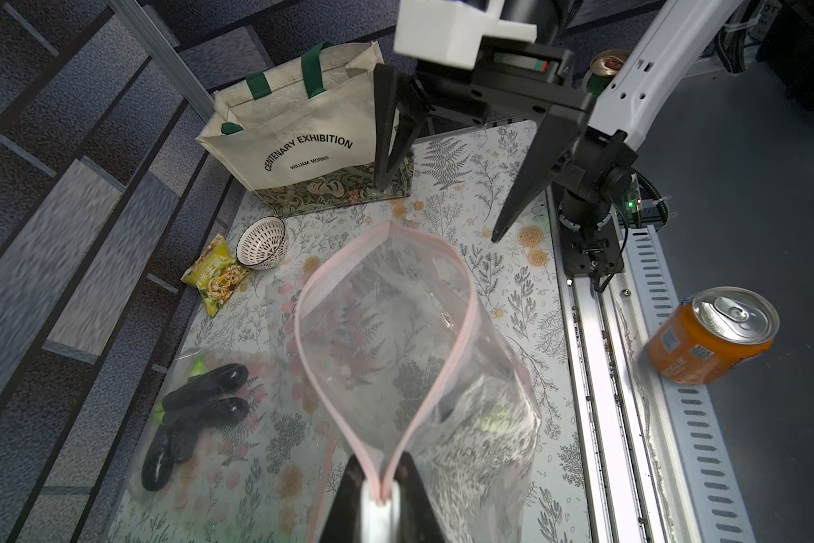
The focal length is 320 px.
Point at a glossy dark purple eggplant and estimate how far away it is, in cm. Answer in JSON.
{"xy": [219, 412], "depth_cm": 51.8}
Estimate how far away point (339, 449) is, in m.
0.46
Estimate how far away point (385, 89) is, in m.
0.22
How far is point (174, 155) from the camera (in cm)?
72.2
